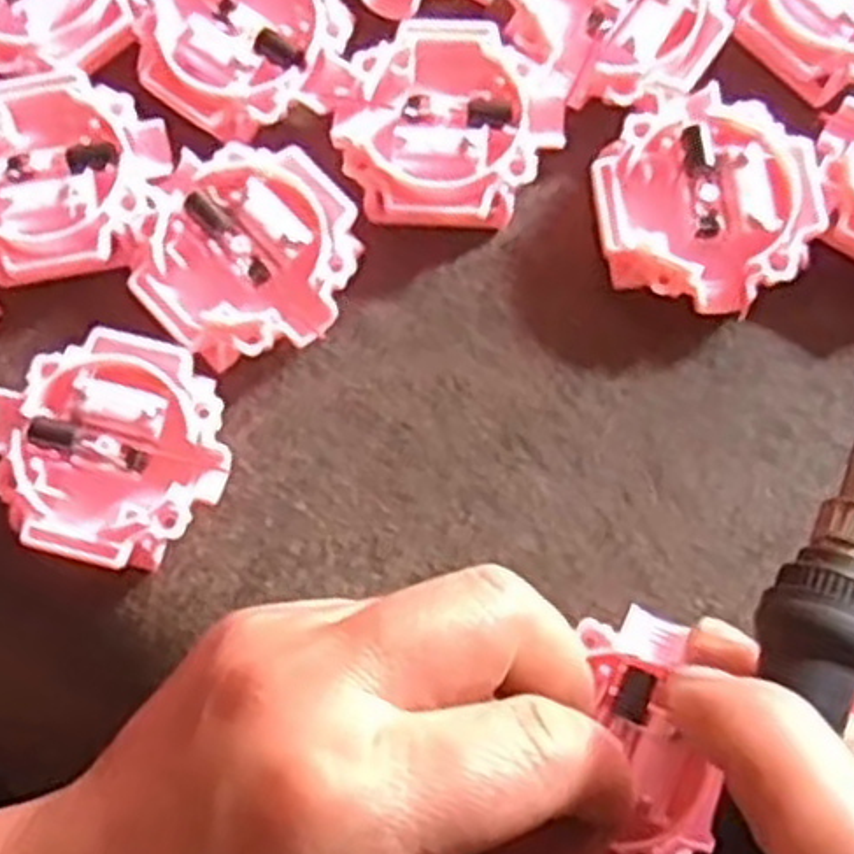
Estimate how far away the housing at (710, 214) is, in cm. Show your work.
Edge pixels: (592, 202), (826, 202)
Real size: about 5.7 cm
Apparent size = 826 - 592 = 234 px
Focal length: about 1210 px
Depth = focal length * real size / apparent size = 1210 * 5.7 / 234 = 29.5 cm
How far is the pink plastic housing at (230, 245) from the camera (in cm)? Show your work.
Edge pixels: (132, 269), (357, 267)
Real size: about 5.4 cm
Apparent size = sqrt((357 - 132)^2 + (269 - 267)^2) = 225 px
Depth = focal length * real size / apparent size = 1210 * 5.4 / 225 = 29.0 cm
